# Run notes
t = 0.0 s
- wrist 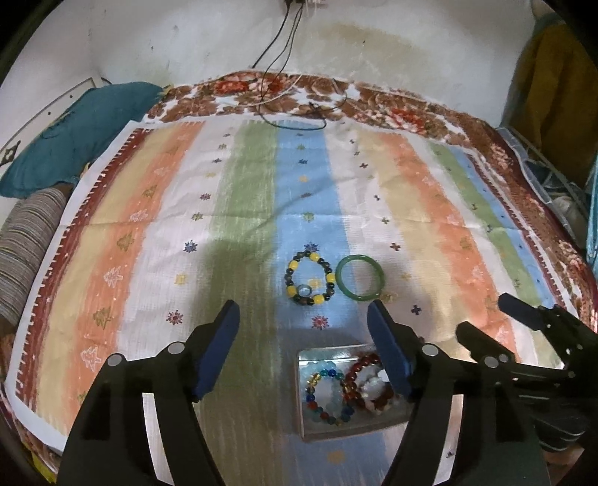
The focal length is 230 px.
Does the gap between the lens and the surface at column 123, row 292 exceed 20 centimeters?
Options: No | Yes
Yes
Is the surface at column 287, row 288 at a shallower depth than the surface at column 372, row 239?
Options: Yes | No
Yes
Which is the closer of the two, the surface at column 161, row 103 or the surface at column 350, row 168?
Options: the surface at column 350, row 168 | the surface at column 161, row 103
the surface at column 350, row 168
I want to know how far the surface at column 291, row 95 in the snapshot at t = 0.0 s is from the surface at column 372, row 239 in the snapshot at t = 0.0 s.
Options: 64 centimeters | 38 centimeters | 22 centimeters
64 centimeters
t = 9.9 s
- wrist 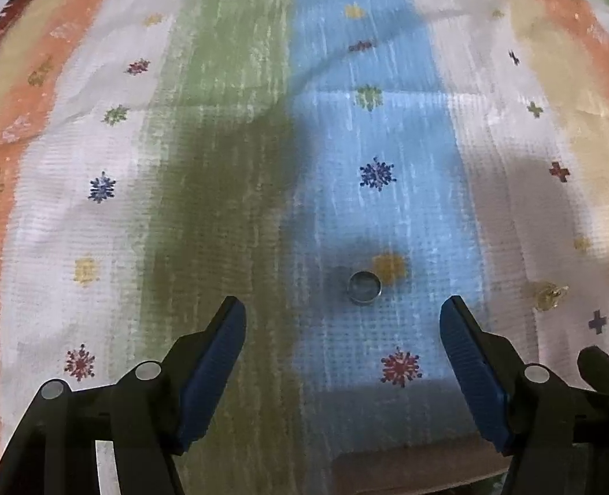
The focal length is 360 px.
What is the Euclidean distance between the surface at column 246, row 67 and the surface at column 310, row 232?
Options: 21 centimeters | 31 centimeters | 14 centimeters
14 centimeters
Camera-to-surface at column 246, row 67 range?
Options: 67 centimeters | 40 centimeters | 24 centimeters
24 centimeters
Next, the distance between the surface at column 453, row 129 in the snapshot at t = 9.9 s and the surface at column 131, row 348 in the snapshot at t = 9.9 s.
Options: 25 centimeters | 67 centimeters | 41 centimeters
25 centimeters
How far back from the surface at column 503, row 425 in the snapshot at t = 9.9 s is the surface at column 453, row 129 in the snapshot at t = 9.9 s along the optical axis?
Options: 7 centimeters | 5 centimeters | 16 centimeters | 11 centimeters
16 centimeters
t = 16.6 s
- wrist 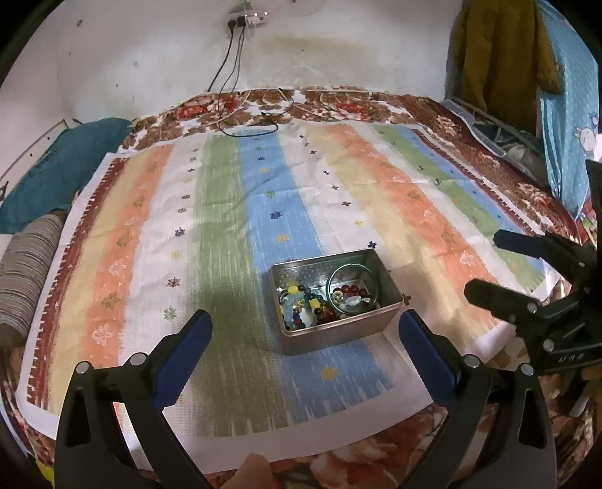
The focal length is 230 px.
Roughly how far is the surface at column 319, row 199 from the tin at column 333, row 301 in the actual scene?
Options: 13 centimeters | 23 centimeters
23 centimeters
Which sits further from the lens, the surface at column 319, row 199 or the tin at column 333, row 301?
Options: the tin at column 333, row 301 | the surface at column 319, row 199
the surface at column 319, row 199
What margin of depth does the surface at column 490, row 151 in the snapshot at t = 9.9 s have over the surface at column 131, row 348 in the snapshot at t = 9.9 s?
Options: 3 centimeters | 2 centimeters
3 centimeters
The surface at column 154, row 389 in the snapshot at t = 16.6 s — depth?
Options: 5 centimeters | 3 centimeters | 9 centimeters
5 centimeters
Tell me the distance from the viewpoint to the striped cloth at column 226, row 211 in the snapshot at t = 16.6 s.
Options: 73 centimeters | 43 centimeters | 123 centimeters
43 centimeters
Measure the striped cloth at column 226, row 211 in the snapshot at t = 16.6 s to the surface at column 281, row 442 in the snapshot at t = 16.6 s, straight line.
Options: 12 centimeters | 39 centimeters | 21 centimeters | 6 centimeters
39 centimeters
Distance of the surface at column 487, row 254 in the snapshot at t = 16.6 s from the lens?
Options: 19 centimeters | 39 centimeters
39 centimeters
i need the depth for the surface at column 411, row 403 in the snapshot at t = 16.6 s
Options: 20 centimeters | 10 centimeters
20 centimeters
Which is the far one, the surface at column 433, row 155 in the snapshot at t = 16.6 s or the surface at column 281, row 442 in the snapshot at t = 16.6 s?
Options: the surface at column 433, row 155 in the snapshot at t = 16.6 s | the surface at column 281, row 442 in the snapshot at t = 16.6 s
the surface at column 433, row 155 in the snapshot at t = 16.6 s
